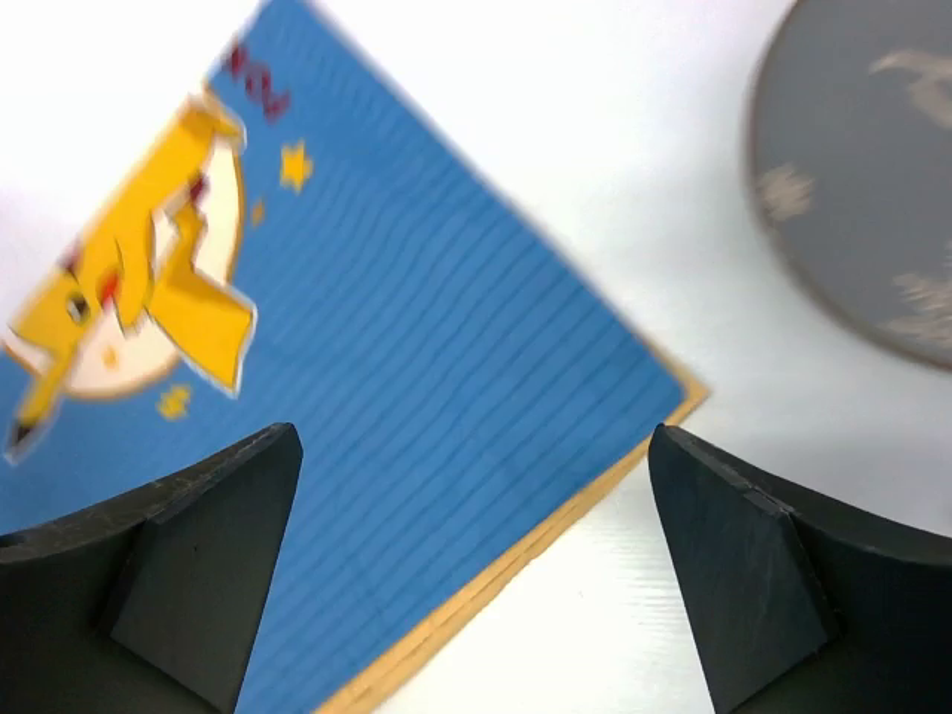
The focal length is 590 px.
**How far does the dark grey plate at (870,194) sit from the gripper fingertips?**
9.0 inches.

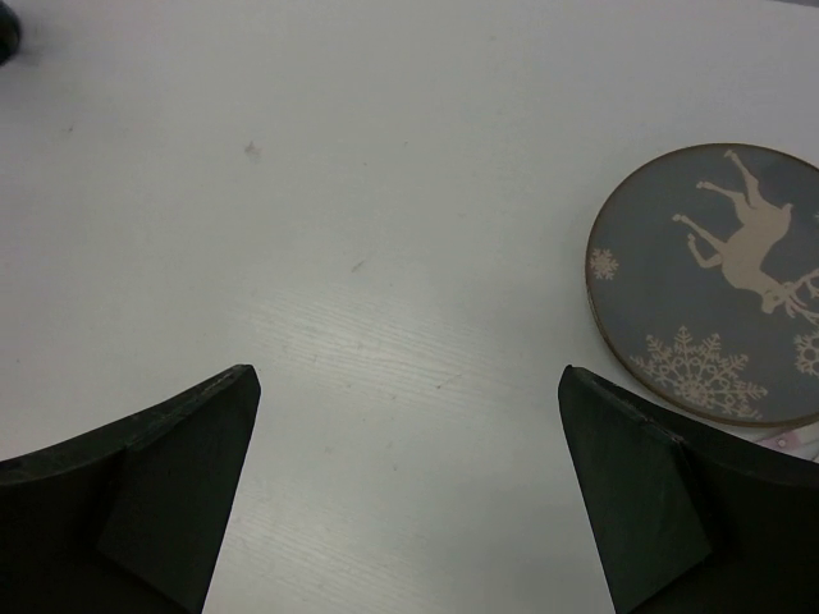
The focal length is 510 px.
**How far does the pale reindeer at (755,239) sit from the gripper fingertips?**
14.0 inches.

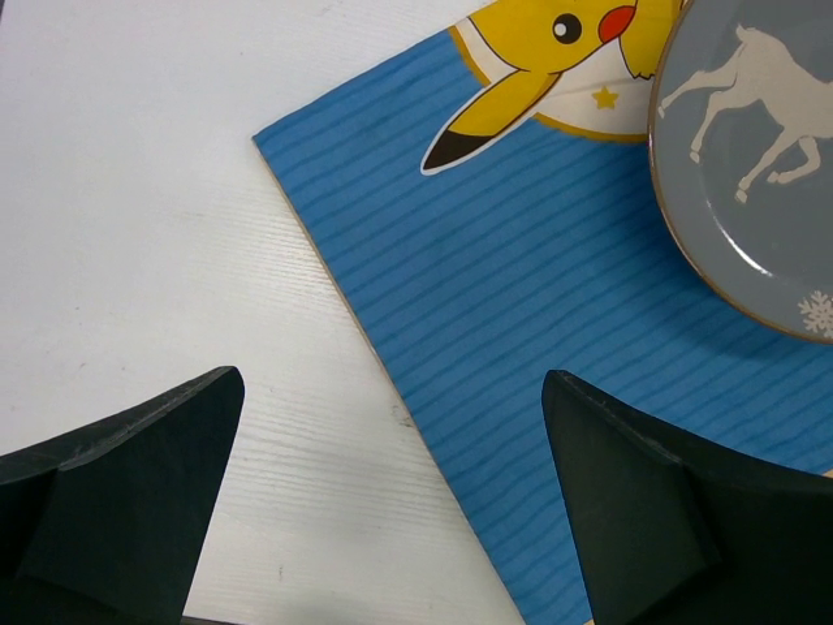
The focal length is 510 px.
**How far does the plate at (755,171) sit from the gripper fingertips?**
8.7 inches.

